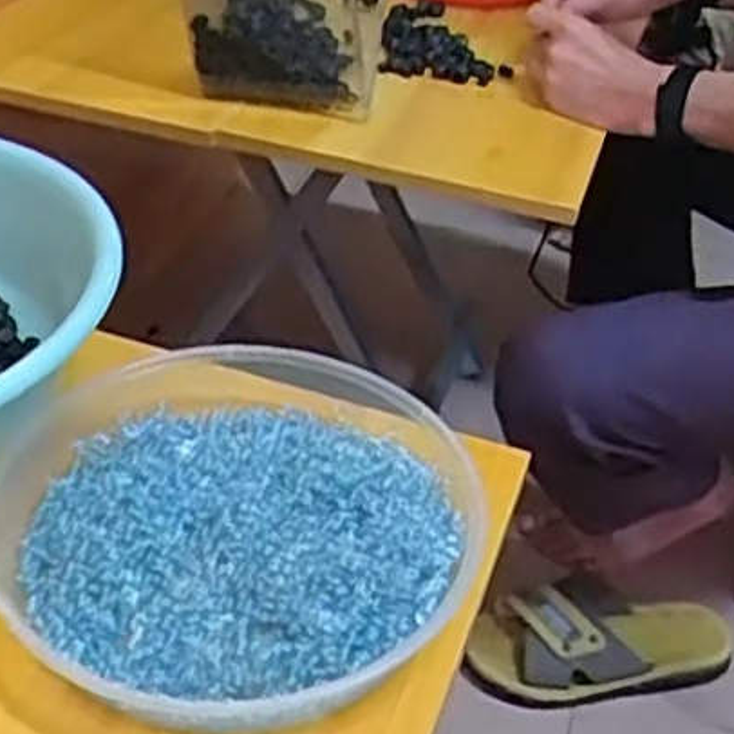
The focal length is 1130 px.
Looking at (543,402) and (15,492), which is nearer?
(15,492)

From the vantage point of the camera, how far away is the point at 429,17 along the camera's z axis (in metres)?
1.081

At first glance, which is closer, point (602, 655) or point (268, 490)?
point (268, 490)

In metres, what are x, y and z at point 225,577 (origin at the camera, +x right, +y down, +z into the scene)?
(-0.065, 0.095, 0.520)

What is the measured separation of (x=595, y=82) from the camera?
90.6 cm

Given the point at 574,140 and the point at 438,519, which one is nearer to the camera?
the point at 438,519

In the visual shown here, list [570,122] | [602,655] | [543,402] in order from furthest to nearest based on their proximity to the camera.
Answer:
1. [602,655]
2. [570,122]
3. [543,402]

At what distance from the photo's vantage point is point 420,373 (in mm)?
1418

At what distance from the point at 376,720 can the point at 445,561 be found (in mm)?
75

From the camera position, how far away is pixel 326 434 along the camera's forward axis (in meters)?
0.591

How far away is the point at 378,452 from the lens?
57.5cm

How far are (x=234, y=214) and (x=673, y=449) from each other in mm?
604

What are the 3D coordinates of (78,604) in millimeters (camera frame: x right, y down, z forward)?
(-128, 105, 505)

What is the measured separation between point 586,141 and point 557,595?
42.7 centimetres

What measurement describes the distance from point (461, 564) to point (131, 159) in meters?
0.862

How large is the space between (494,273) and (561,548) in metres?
0.552

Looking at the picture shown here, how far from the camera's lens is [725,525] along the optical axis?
117.5 centimetres

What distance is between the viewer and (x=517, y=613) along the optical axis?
1.095 m

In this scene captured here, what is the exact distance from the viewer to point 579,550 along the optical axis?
3.893 ft

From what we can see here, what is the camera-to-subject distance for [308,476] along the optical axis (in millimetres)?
568

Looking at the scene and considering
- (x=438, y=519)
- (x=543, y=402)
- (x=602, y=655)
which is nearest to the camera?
(x=438, y=519)

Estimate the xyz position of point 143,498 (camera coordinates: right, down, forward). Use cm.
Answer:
(-10.7, 6.3, 54.6)

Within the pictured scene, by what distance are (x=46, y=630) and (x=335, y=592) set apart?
0.417 feet
